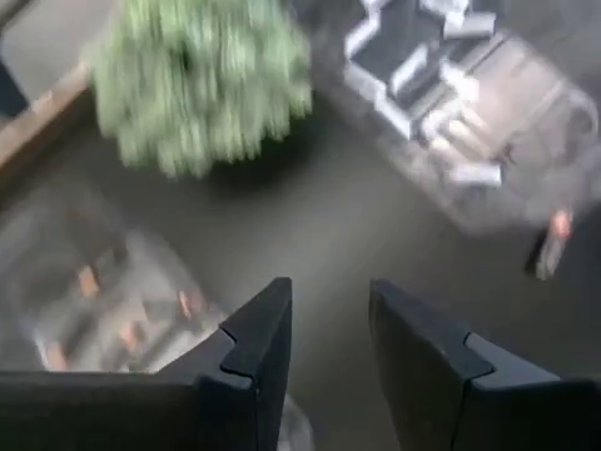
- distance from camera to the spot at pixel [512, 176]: 323 mm
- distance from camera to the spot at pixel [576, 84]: 331 mm
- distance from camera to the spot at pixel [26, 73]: 1378 mm
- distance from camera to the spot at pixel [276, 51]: 251 mm
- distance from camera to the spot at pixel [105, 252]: 352 mm
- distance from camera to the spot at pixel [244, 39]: 244 mm
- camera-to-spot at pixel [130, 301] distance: 344 mm
